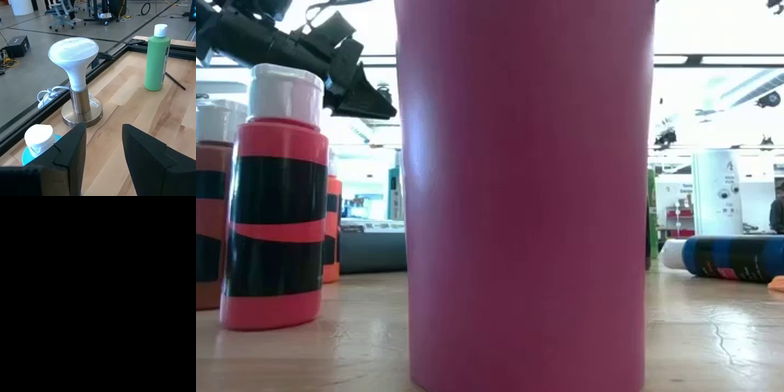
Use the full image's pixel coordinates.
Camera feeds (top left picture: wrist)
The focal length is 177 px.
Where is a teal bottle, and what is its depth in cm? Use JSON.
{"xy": [157, 64], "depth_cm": 42.6}
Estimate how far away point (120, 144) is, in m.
0.34
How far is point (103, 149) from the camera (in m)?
0.34
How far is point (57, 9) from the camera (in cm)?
368.2
